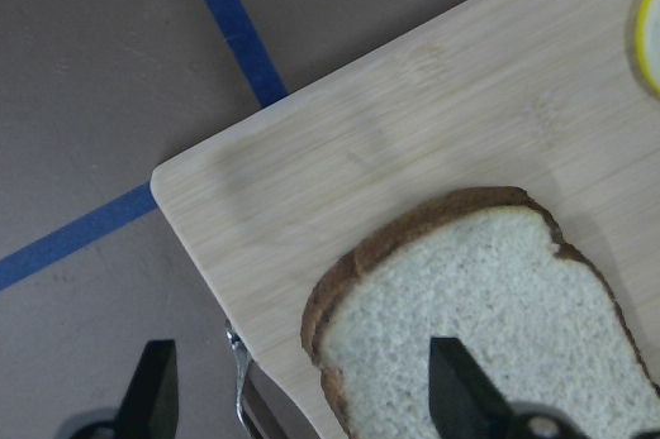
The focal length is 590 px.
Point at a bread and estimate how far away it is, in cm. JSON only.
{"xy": [478, 267], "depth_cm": 18.8}
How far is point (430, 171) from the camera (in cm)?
19.1
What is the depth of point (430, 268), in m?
0.188
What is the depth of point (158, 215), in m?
0.204
